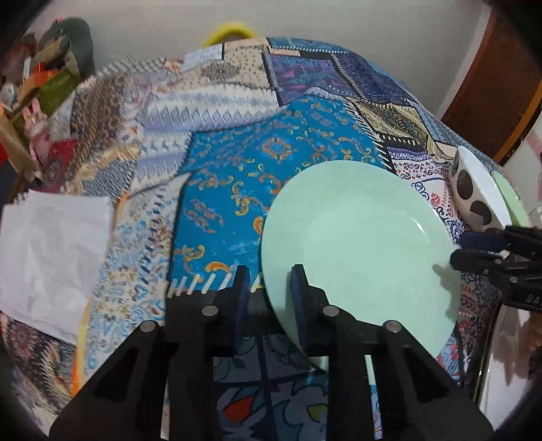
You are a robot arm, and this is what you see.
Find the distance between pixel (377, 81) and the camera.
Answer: approx. 402 millimeters
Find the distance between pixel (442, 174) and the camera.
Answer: approx. 203 millimeters
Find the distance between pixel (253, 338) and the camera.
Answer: approx. 107 millimeters
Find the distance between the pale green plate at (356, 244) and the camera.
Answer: approx. 148 millimeters
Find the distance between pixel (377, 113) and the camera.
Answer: approx. 290 millimeters
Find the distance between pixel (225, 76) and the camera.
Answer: approx. 395 millimeters
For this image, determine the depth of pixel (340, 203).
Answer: approx. 161 millimeters
